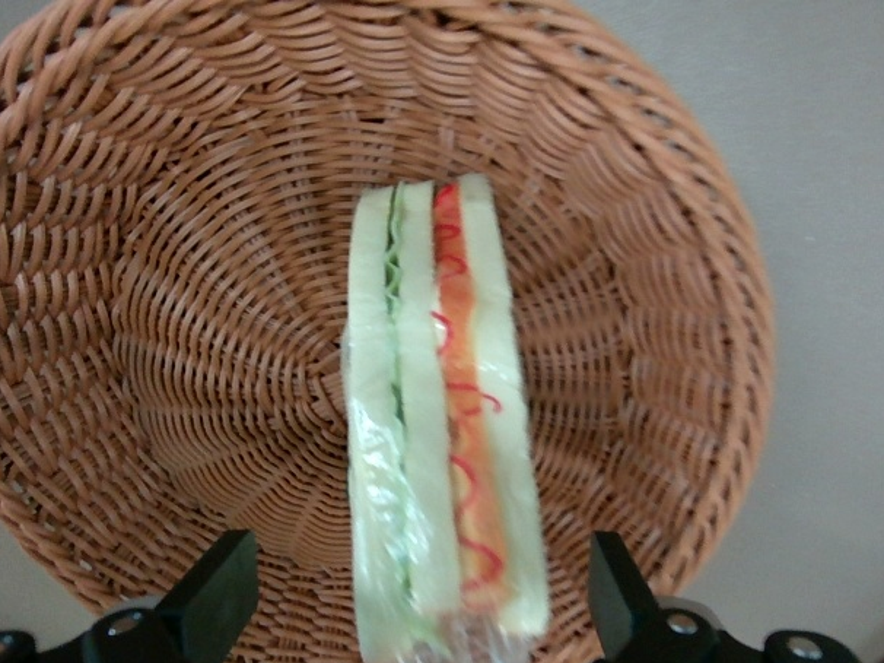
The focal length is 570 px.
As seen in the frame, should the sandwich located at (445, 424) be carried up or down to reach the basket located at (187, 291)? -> up
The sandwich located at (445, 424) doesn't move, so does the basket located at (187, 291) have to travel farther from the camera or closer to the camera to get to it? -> closer
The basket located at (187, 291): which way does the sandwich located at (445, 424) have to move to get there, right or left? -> left
